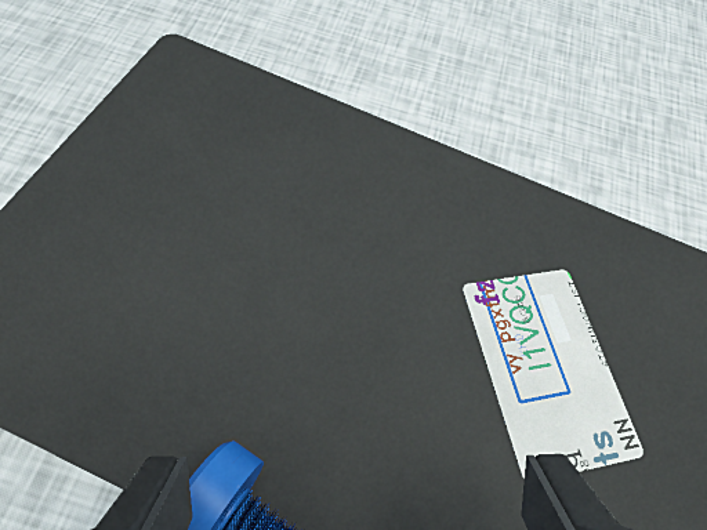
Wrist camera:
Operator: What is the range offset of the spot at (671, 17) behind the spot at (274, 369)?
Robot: Around 0.140 meters
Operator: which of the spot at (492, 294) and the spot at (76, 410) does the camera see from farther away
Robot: The spot at (492, 294)
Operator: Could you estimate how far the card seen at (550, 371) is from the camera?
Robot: Around 0.226 meters
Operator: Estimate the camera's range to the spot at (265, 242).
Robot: Around 0.240 meters
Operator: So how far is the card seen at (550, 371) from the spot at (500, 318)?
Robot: Around 0.031 meters
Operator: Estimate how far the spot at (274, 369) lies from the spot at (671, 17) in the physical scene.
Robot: Around 0.352 meters
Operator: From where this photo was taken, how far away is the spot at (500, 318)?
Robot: Around 0.235 meters
